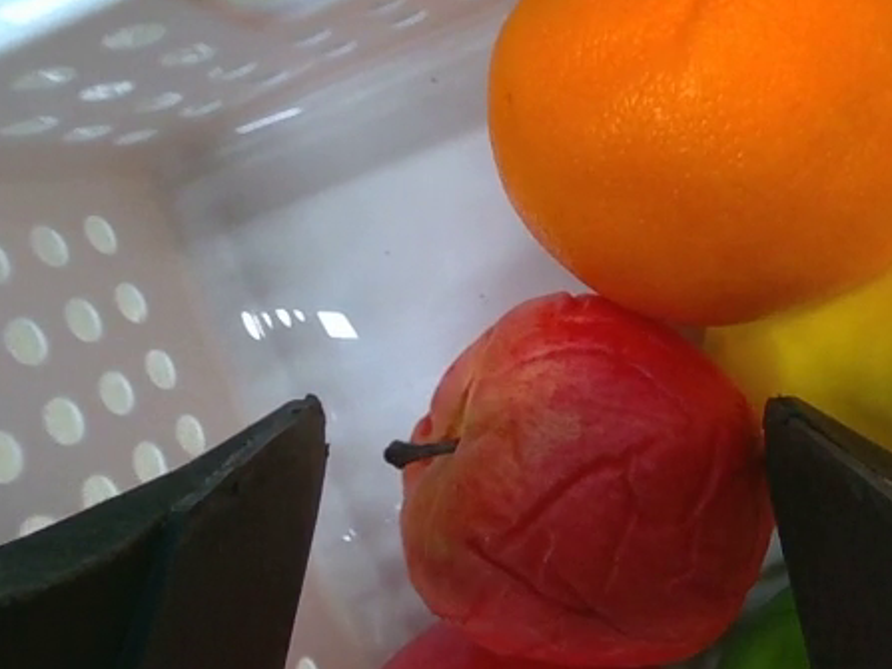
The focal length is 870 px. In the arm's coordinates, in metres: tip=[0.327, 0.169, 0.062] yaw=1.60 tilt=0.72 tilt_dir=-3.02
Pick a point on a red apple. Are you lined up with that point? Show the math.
Red apple: at (591, 480)
Spot straight below the gripper: (543, 435)
Offset right in the picture ≈ 0.009 m
Offset up in the picture ≈ -0.003 m
Picture right, in the arm's axes = (cos(yaw), sin(yaw)) = (cos(1.60), sin(1.60)) = (-0.029, 1.000)
Picture up, in the arm's axes = (-sin(yaw), cos(yaw)) = (-1.000, -0.029)
Move = offset right × picture right + offset up × picture up = 0.009 × (-0.029, 1.000) + (-0.003) × (-1.000, -0.029) = (0.003, 0.009) m
Target = tip + move = (0.327, 0.169) + (0.003, 0.009) = (0.330, 0.178) m
Distance to move = √(0.003² + 0.009²) = 0.009 m
Lined up (within 0.02 m)? 0.009 < 0.02, so yes
